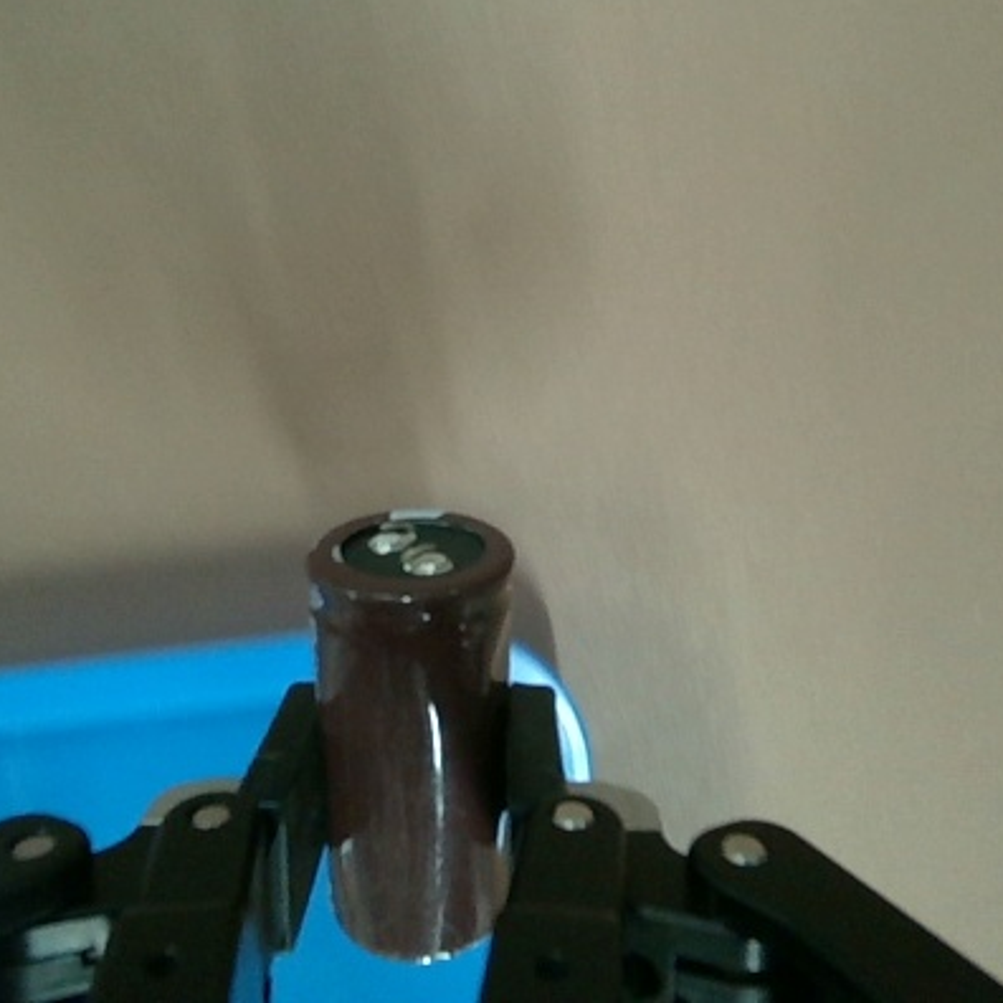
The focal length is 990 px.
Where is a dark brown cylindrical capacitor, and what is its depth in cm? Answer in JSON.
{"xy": [414, 730], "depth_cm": 13.5}
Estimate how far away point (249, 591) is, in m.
0.248
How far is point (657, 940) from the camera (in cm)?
10.7
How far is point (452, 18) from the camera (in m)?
0.219
